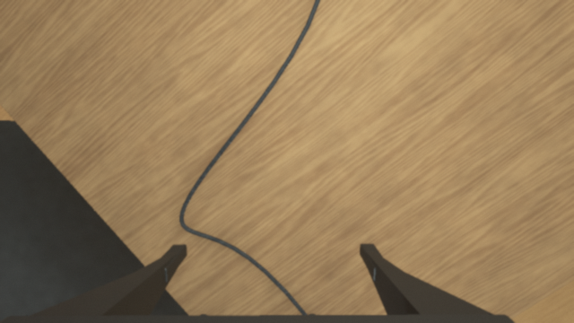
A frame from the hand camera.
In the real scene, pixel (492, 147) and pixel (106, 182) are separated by 596 millimeters, point to point.
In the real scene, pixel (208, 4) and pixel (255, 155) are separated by 227 millimeters, point to point.
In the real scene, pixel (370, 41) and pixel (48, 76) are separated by 482 millimeters, point to point.
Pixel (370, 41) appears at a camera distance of 389 millimeters.
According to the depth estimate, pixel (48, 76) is 410 millimeters from the camera.
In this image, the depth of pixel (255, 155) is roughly 417 millimeters.
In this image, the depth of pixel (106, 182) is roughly 430 millimeters.
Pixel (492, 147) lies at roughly 404 millimeters from the camera.
